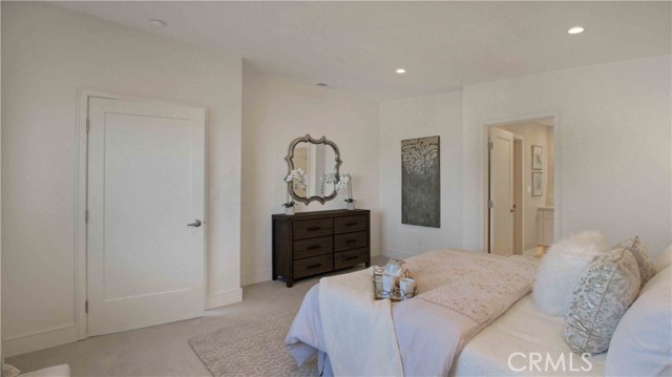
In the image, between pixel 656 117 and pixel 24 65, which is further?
pixel 656 117

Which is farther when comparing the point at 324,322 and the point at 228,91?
the point at 228,91

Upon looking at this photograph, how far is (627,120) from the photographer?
3.46 m

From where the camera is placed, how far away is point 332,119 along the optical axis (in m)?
5.12

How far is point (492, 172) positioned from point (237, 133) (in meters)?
3.20

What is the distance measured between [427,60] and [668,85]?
7.23 feet

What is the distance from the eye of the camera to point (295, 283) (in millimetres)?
4270

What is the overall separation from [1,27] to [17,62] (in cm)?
25

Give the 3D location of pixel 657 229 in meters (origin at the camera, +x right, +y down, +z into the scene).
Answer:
(3.04, 0.39, 3.31)

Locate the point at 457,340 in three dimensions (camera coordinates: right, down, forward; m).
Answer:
(0.50, 0.63, 1.46)

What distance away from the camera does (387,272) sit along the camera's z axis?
2.02 metres

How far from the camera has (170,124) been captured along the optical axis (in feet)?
10.2

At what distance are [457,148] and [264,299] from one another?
325 centimetres

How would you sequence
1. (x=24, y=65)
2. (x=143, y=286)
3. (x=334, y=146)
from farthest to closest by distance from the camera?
(x=334, y=146), (x=143, y=286), (x=24, y=65)

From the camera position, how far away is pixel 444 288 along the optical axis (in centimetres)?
194

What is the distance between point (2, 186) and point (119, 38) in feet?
4.64

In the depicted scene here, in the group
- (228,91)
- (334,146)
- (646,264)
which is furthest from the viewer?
(334,146)

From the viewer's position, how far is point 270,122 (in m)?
4.45

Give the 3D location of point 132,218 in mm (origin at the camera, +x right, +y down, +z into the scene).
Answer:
(-1709, 256, 2947)

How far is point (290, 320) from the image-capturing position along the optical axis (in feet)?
10.3

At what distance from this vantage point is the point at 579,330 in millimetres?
1410

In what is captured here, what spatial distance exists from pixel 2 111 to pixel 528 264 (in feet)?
12.8
